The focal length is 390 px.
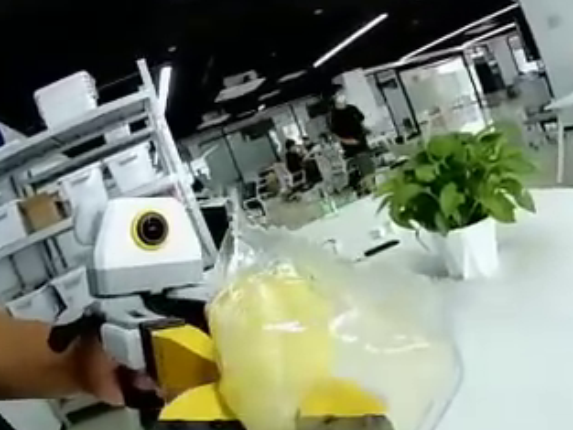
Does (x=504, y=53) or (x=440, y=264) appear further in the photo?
(x=504, y=53)

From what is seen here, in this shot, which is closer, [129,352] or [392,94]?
[129,352]

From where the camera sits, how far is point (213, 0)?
10.617ft

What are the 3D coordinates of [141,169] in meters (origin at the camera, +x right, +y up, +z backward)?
(-0.864, 0.274, -2.187)

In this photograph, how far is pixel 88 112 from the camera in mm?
2037

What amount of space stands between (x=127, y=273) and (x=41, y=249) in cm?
325.4

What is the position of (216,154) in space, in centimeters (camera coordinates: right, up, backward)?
(-102.2, 89.1, -557.6)

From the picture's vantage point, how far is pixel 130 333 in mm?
171

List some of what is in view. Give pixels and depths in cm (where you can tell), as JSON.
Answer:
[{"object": "bagged block", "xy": [301, 344]}, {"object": "plant", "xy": [456, 194], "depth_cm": 67.5}]

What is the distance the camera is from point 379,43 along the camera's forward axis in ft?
17.842

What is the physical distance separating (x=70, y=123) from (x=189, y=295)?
87.41 inches

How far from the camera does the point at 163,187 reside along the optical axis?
2168 millimetres

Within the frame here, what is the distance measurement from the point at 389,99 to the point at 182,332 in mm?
5891

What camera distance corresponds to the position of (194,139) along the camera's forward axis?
5.486 m

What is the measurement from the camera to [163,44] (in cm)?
380.5

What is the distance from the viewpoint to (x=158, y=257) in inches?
9.20

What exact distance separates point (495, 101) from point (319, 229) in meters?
4.703

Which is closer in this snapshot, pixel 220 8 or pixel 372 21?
pixel 220 8
